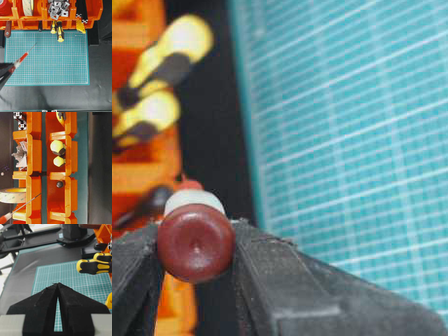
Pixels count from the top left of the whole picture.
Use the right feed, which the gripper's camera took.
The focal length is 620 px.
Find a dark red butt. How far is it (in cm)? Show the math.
Position in the image: (195, 244)
Edges: (195, 204), (195, 282)
Size in the image = 282 - 204 = 78 px
True size ≈ 1.8 cm
Depth = focal length · true size / size in the image = 620 · 1.8 / 78 = 14.3 cm
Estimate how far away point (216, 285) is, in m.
0.59
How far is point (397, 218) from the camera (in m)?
0.47
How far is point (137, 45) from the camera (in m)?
0.44
